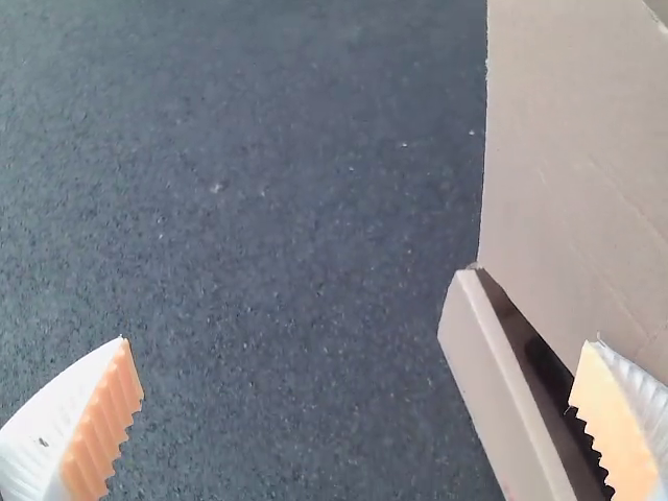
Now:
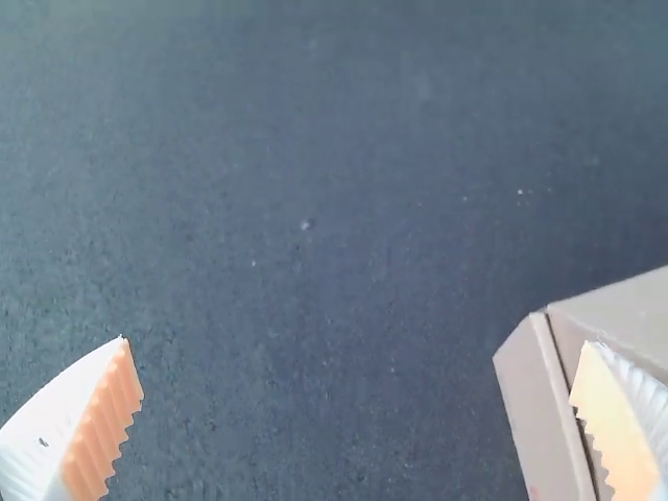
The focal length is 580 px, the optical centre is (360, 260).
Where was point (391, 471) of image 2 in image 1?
[336, 477]
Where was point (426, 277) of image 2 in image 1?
[358, 247]
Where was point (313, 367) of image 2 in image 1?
[236, 364]
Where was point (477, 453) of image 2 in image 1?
[434, 451]
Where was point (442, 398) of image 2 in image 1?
[387, 389]
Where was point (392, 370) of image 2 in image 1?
[326, 360]
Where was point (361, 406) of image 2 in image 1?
[294, 405]
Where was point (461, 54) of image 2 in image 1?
out of view
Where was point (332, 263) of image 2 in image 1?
[249, 241]
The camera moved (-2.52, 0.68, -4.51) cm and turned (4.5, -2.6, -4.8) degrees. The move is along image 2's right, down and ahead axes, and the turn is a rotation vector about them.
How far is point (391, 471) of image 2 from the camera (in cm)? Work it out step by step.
Match in image 1: (336, 477)
Lens distortion: too large to triangulate
Depth by eye ~ 27.7 cm
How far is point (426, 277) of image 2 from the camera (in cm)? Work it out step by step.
Match in image 1: (358, 247)
Lens distortion: small
Without the rotation = (358, 247) rotated by (-4.5, 2.6, 4.8) degrees = (384, 294)
Shift in x = 384 - 426 = -42 px
Pixels from centre = 384 - 360 = 24 px
Depth = (focal length * move right - pixels from centre * move ahead) / shift = (580 * (-2.52) - 24 * (-4.51)) / (-42) = (-1461.6 - (-108.24)) / (-42) = -1353.36 / (-42) = 32.2 cm
